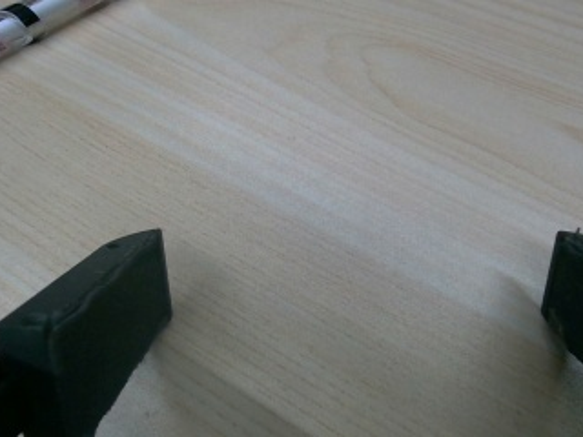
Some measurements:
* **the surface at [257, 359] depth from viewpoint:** 9 centimeters
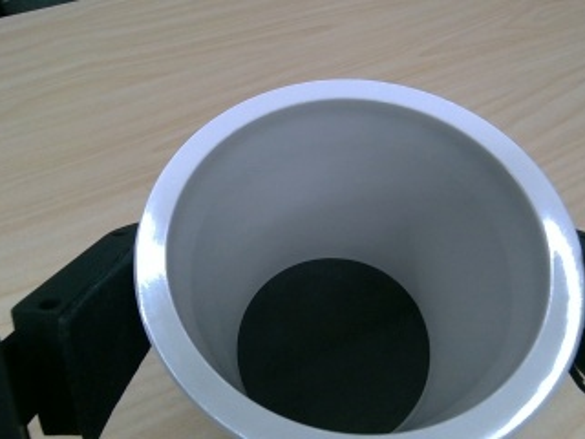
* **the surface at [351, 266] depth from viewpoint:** 13 centimeters
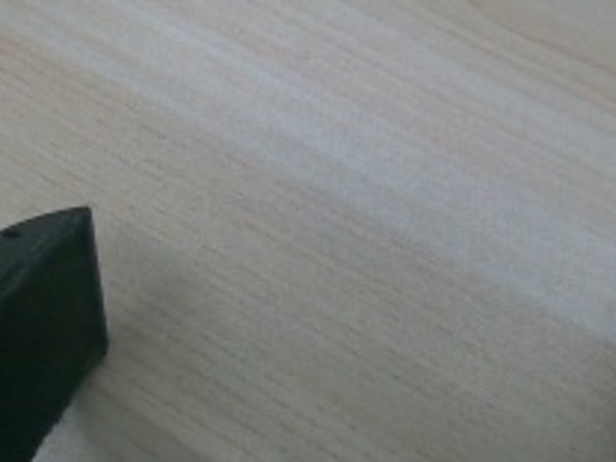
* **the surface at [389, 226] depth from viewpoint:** 11 centimeters
